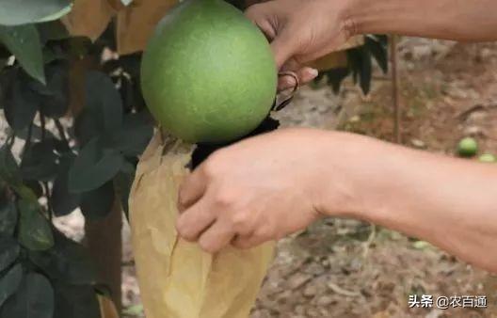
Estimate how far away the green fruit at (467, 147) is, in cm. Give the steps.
Edge pixels: (457, 147), (478, 147)
Actual size ≈ 5.5 cm
Apparent size = 478 − 457 = 21 px
Focal length ≈ 880 px
Depth = focal length × actual size / apparent size = 880 × 5.5 / 21 = 230.5 cm
